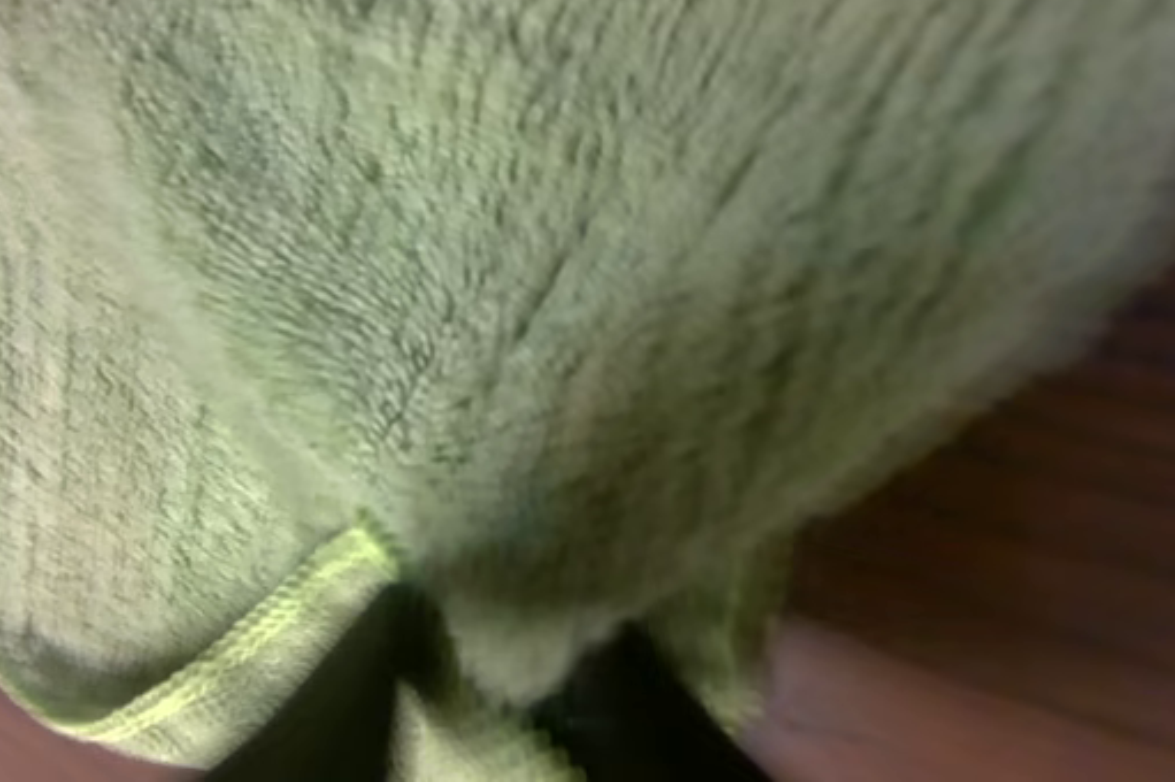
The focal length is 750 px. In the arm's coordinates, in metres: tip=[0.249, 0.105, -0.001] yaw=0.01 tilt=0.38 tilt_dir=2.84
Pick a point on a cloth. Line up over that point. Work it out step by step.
Cloth: pixel (332, 274)
Spot straight below the gripper: (505, 613)
Offset right in the image ~ -0.027 m
Offset up in the image ~ 0.043 m
Image right, in the arm's axes = (cos(yaw), sin(yaw)) = (cos(0.01), sin(0.01)) = (1.000, 0.010)
Image up, in the arm's axes = (-sin(yaw), cos(yaw)) = (-0.010, 1.000)
Move = offset right * image right + offset up * image up = -0.027 * (1.000, 0.010) + 0.043 * (-0.010, 1.000) = (-0.027, 0.043) m
Target = tip + move = (0.249, 0.105) + (-0.027, 0.043) = (0.222, 0.148) m
Distance to move = sqrt((-0.027)**2 + 0.043**2) = 0.051 m
Already lined up (within 0.02 m)? 0.051 >= 0.02, so no
